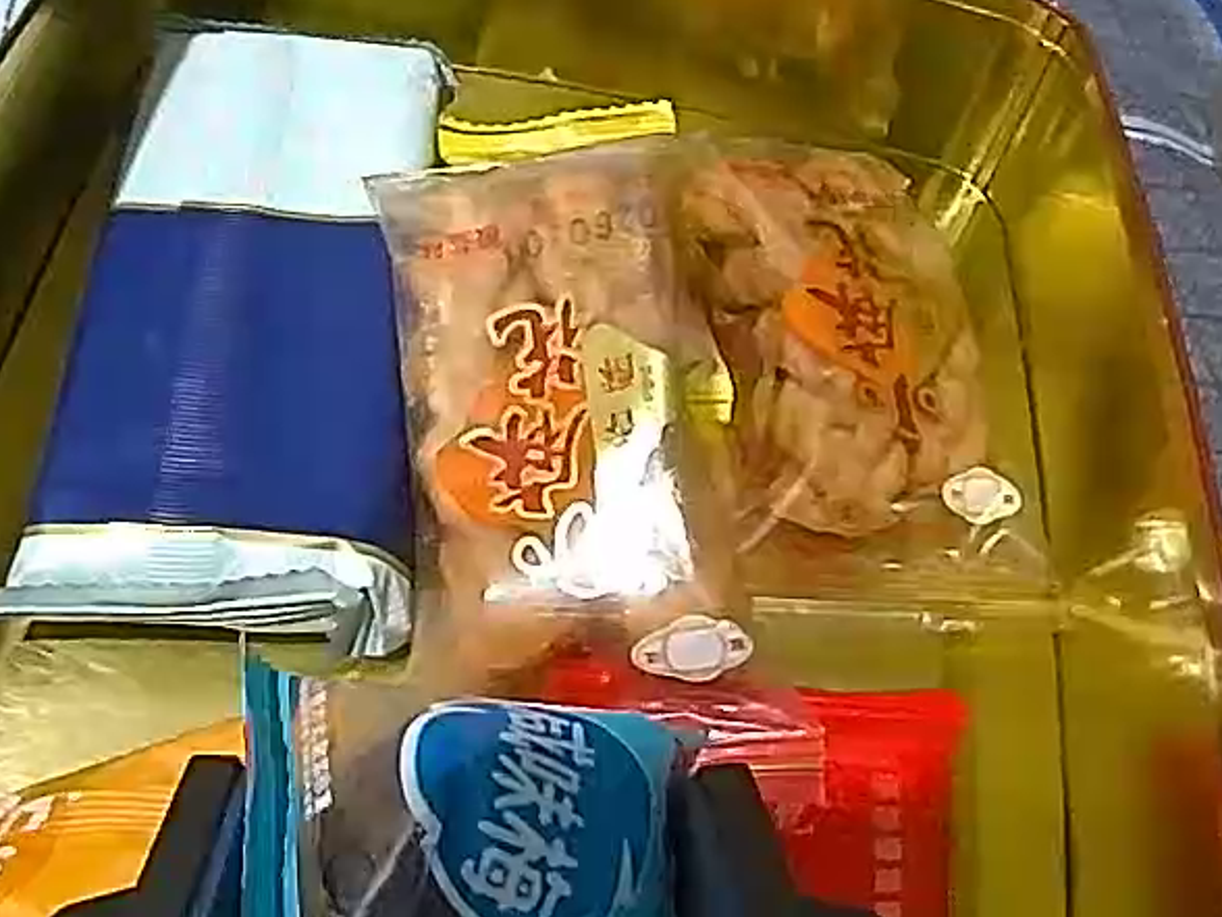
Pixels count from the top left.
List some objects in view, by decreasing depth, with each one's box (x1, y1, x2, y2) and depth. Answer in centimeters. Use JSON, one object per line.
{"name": "yellow packet", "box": [436, 100, 680, 171], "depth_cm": 21.3}
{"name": "clear cookie packet", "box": [678, 141, 1052, 601], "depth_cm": 18.7}

